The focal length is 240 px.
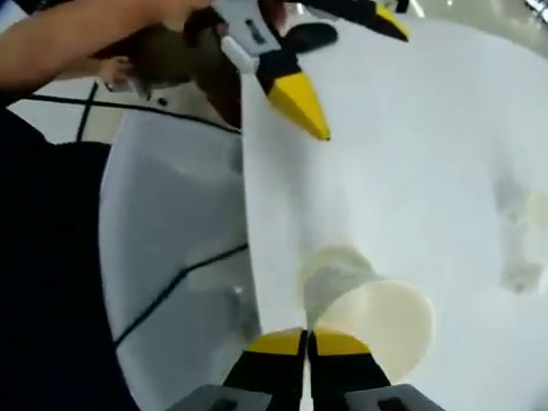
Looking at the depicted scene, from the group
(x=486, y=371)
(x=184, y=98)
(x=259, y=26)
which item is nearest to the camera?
(x=259, y=26)

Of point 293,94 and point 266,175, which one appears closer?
point 293,94

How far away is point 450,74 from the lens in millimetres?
303

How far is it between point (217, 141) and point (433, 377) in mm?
470

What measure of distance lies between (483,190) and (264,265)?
13.70 inches

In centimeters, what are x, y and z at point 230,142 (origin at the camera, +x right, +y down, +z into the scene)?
(-6.4, -9.2, 34.0)

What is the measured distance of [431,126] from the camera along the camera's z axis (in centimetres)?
29.5

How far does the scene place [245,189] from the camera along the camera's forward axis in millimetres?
332

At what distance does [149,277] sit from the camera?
0.222m

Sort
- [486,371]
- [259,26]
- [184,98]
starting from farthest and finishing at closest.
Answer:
[184,98], [486,371], [259,26]

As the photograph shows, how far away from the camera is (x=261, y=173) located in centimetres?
33.0

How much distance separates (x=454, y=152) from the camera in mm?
282

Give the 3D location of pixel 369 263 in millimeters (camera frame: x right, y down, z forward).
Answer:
(120, 74, 282)

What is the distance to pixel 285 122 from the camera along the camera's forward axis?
0.338 metres

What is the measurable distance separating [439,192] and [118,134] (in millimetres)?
403

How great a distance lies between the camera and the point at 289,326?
28.7 centimetres

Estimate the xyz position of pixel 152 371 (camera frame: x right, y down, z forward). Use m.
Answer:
(-0.139, 0.173, 0.189)

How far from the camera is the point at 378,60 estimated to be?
331 millimetres

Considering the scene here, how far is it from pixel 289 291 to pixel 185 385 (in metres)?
0.184

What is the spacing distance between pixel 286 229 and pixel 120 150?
0.222 meters

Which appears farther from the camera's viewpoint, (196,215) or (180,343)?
(196,215)

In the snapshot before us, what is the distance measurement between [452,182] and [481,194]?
60mm

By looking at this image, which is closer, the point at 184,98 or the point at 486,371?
the point at 486,371
